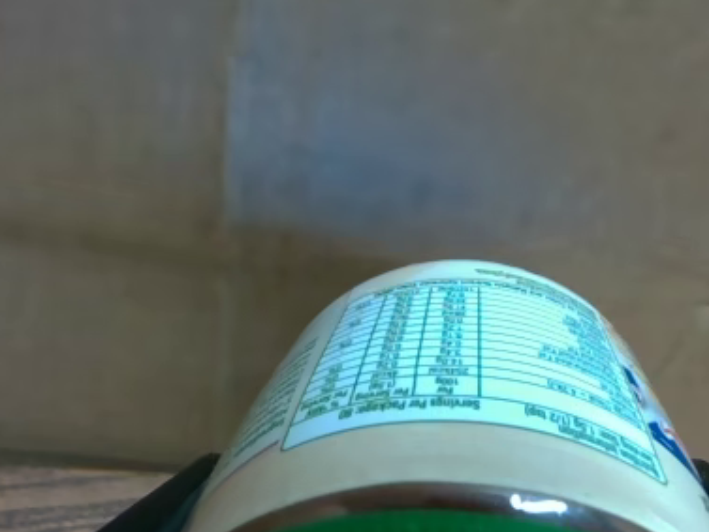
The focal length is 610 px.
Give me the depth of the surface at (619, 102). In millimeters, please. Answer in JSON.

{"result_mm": 130}

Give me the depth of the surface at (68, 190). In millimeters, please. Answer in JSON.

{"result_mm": 157}

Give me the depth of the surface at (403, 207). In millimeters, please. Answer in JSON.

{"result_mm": 154}

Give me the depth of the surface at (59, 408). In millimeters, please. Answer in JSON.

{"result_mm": 217}

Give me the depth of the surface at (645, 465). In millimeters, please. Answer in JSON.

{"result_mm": 63}

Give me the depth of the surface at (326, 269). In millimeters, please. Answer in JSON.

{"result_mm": 171}

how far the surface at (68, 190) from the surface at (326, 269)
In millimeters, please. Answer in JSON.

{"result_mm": 64}

